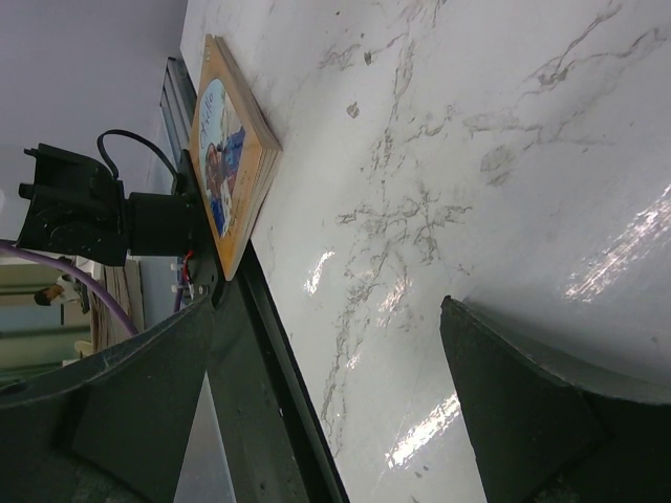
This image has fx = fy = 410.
Input: Is the point at (83, 474) farther from the camera than the point at (648, 375)?
Output: No.
Input: The point at (409, 373) to the point at (613, 190), how far? A rough figure will do.
Output: I'd say 10 centimetres.
Input: I want to know how far the point at (360, 386) is from the point at (648, 375). A rough figure will do.
Output: Around 12 centimetres.
Input: Find the depth of the point at (613, 190). A rough figure will do.
Output: Close to 11 centimetres.
